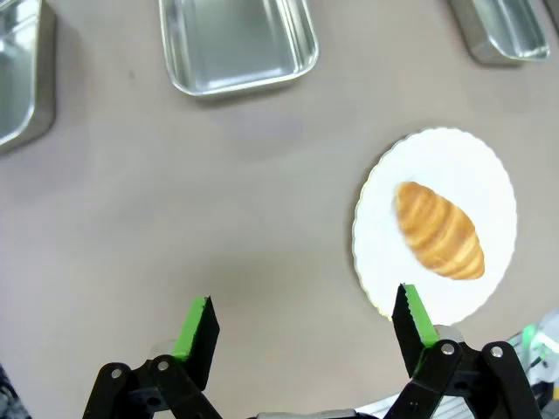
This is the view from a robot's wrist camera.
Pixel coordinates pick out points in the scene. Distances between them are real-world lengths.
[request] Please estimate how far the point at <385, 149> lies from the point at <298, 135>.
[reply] 9.2 cm
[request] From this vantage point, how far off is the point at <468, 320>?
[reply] 34.2 cm
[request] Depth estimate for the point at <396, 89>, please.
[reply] 30.6 cm
